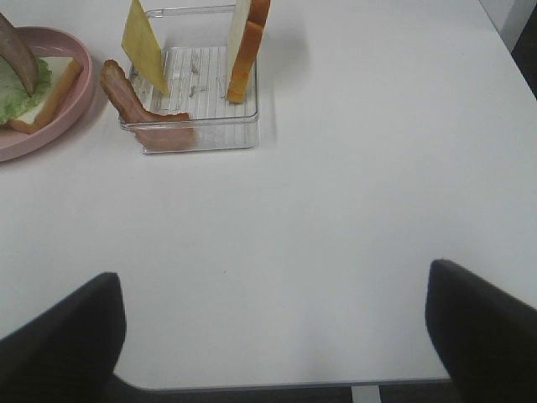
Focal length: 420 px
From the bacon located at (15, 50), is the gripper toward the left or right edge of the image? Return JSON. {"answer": "right"}
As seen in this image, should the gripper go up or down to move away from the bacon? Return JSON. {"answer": "down"}
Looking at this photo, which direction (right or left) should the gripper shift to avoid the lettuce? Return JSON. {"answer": "right"}
